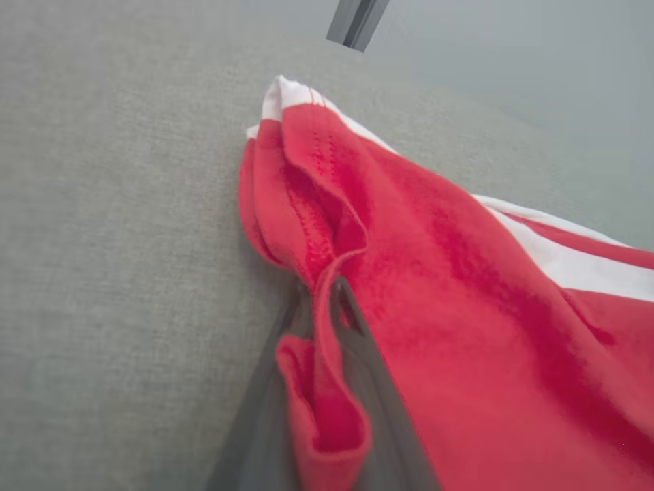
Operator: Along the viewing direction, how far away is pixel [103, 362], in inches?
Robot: 3.7
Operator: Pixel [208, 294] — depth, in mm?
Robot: 117
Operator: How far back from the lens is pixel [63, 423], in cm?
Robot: 8.4
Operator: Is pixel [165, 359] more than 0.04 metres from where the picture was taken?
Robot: yes
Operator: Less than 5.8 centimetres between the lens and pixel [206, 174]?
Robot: no
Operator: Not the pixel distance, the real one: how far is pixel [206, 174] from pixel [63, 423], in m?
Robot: 0.100
